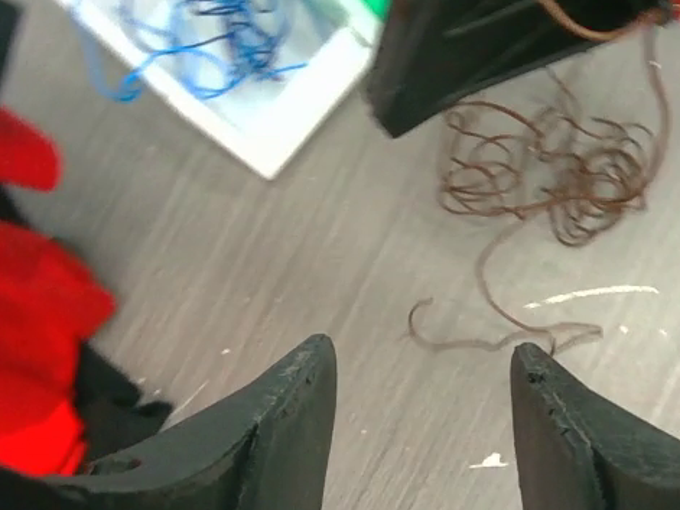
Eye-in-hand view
farther one between pixel (290, 402) and pixel (140, 272):
pixel (140, 272)
farther one between pixel (81, 338) and pixel (61, 266):
pixel (81, 338)
farther one between pixel (41, 301) and pixel (165, 419):
pixel (165, 419)
true distance pixel (81, 338) to pixel (61, 266) (inches):
3.2
pixel (13, 269) camera depth (inches):
13.7
3D dist pixel (41, 301) to pixel (140, 272) (inches):
3.9
